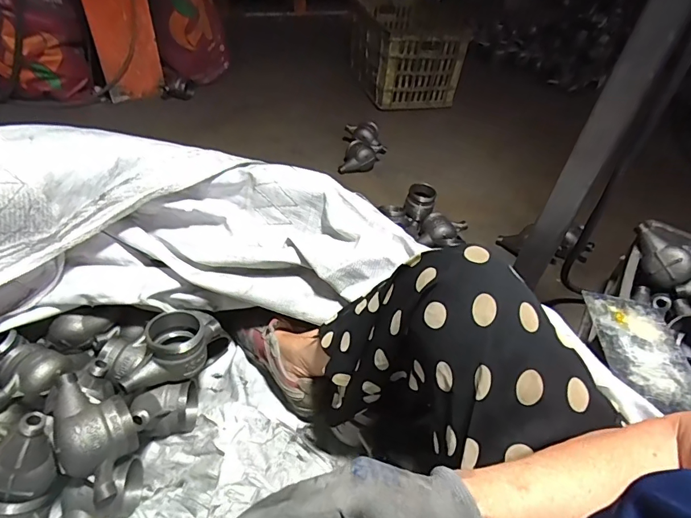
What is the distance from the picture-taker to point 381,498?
271mm

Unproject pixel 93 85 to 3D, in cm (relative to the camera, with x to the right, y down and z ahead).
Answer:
(-90.2, -62.2, 156.7)

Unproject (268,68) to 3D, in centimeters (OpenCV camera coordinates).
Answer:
(-28.2, -70.2, 161.2)

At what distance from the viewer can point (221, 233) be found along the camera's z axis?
30.11 inches

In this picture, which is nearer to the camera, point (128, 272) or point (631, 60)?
point (631, 60)

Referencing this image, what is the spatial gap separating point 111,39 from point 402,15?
3.339 ft

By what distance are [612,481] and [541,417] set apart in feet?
0.24

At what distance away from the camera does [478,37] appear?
1.96 m

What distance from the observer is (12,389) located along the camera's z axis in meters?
0.64

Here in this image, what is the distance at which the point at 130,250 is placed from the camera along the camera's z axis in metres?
0.74

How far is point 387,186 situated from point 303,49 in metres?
0.65

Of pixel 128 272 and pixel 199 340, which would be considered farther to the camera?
pixel 128 272

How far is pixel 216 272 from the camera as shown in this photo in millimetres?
714

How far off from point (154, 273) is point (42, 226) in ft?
0.55

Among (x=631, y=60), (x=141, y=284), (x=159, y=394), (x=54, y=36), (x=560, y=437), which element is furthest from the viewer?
(x=54, y=36)

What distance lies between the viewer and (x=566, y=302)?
44.27 inches

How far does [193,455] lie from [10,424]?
0.27 meters

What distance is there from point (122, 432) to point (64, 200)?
33.4 centimetres

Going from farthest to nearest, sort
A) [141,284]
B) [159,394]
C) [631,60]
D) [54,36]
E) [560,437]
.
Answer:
1. [54,36]
2. [141,284]
3. [159,394]
4. [631,60]
5. [560,437]

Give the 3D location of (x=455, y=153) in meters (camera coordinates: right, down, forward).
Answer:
(0.390, -0.374, 1.562)

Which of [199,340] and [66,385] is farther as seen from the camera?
[199,340]

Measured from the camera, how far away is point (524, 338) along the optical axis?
38.9cm

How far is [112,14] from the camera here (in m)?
1.39
